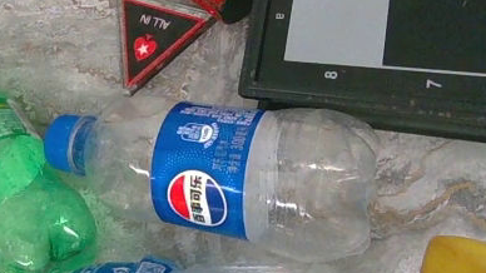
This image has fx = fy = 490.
Operator: If a radar at the camera scanned the scene, which of the blue-label Pepsi bottle near [224, 179] or the small triangular tag near [157, 34] would give the shorter echo delay?
Robot: the blue-label Pepsi bottle
Operator: Would the small triangular tag near [157, 34] have to move leftward in the picture to reach its centre?
Robot: no
